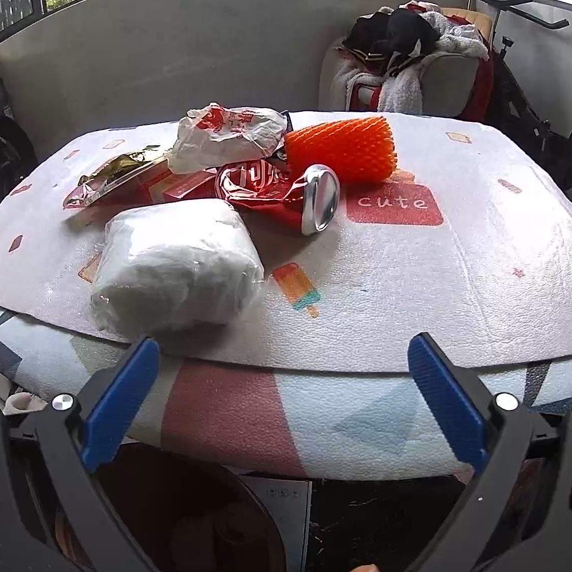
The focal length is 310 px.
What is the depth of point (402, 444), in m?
0.132
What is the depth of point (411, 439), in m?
0.133
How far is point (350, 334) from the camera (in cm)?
18.3
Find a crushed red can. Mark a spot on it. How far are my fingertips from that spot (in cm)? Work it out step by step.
Where the fingertips would meet: at (287, 337), depth ≈ 12.9 cm
Crushed red can: at (305, 202), depth ≈ 21.7 cm
Forward = object depth - fingertip depth = 21.7 - 12.9 = 8.8 cm
Right of the fingertips ≈ 1.3 cm
Down from the fingertips ≈ -7.1 cm
Straight-line distance = √(forward² + right² + down²) = √(8.8² + 1.3² + (-7.1)²) = 11.4 cm
